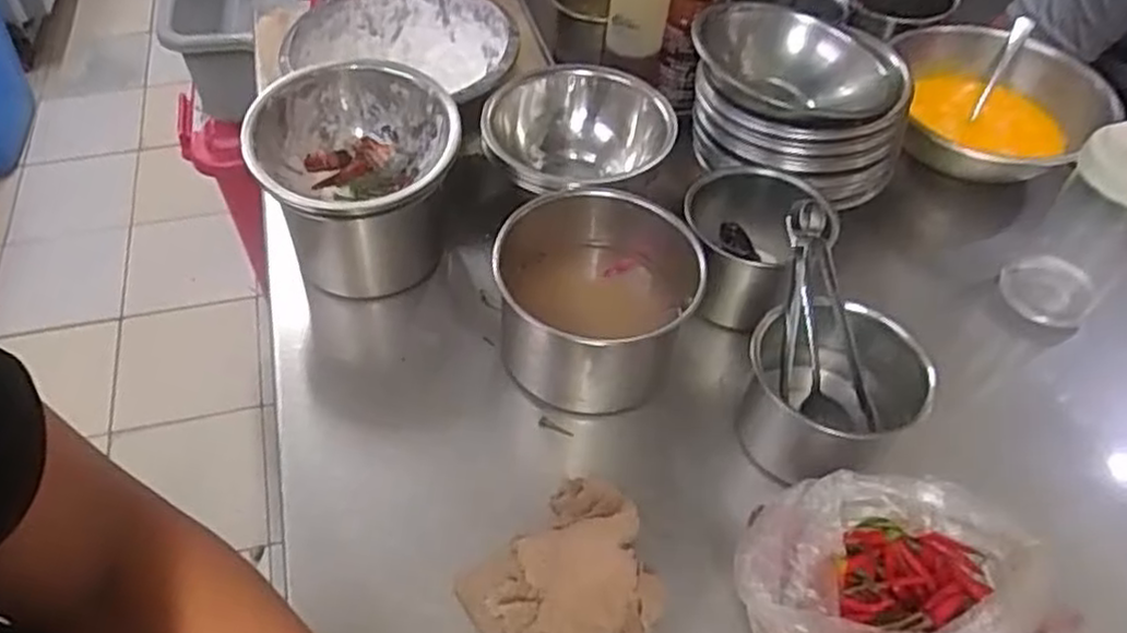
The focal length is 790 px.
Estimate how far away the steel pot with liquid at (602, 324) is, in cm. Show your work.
Edge pixels: (599, 188), (599, 415)
Real size ≈ 18.1 cm
Apparent size = 415 - 188 = 227 px
Depth = focal length × real size / apparent size = 790 × 18.1 / 227 = 63.0 cm
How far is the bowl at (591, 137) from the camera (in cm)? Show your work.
Edge pixels: (480, 137), (678, 122)
Real size ≈ 19.0 cm
Apparent size = √((678 - 480)² + (137 - 122)²) = 199 px
Depth = focal length × real size / apparent size = 790 × 19.0 / 199 = 75.4 cm
